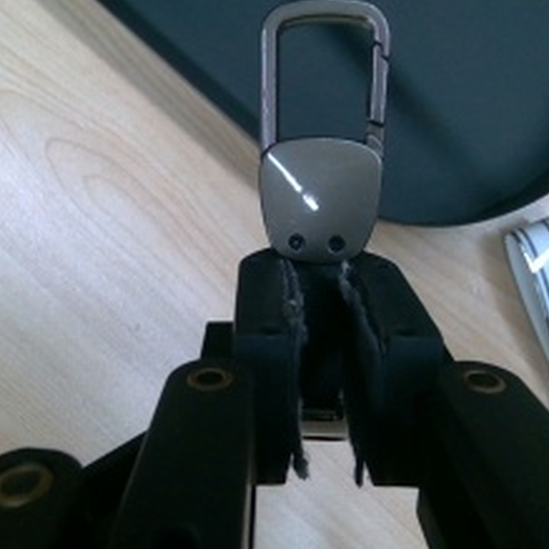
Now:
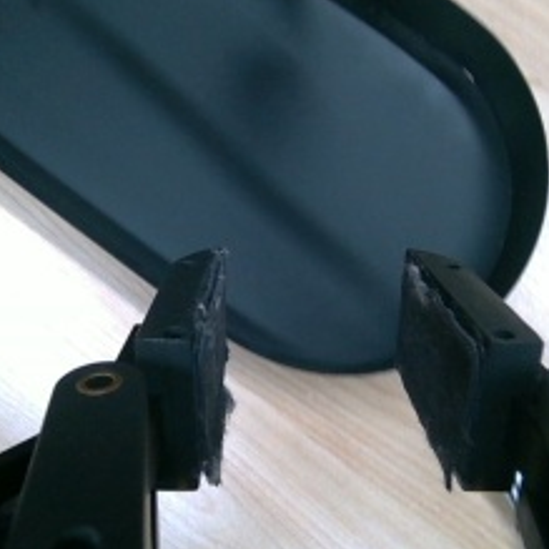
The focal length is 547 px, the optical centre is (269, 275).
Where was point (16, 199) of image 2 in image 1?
[84, 23]
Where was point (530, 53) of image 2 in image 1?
out of view
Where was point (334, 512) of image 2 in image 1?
hidden
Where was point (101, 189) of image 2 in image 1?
[174, 19]
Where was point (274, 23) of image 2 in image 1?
out of view
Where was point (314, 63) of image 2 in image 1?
out of view
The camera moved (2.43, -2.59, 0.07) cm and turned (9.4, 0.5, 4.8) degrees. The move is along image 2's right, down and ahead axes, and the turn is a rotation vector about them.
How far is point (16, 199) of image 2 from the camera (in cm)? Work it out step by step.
Match in image 1: (84, 23)
Lens distortion: small
With the camera's turn undone = (84, 23) rotated by (-9.4, -0.5, -4.8) degrees = (73, 140)
Parallax in y = 140 - 199 = -59 px
Pixels from centre = 140 - 275 = -135 px
Depth = (focal length · move down - pixels from centre · move ahead) / parallax = (547 · (-2.59) - (-135) · 0.07) / (-59) = (-1416.73 - (-9.45)) / (-59) = -1407.28 / (-59) = 23.9 cm
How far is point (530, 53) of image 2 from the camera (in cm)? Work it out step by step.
Match in image 1: out of view, so can't triangulate
Depth by eye ≈ 23.8 cm
